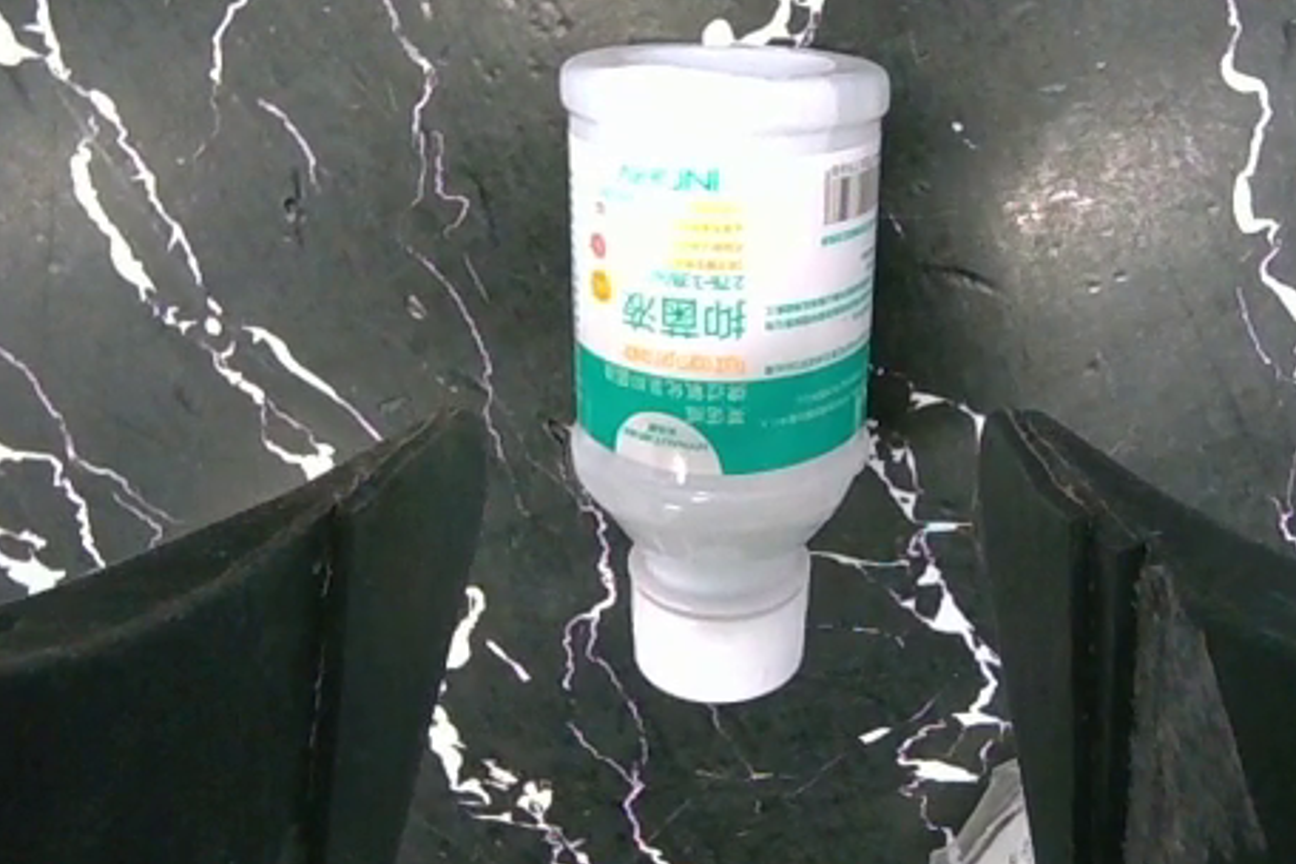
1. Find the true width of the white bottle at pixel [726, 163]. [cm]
It's about 4.1 cm across.
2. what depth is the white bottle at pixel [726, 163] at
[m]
About 0.142 m from the camera.
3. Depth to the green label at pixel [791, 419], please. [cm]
Looks like 15.4 cm.
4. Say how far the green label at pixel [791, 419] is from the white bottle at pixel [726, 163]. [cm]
Close to 3.7 cm.
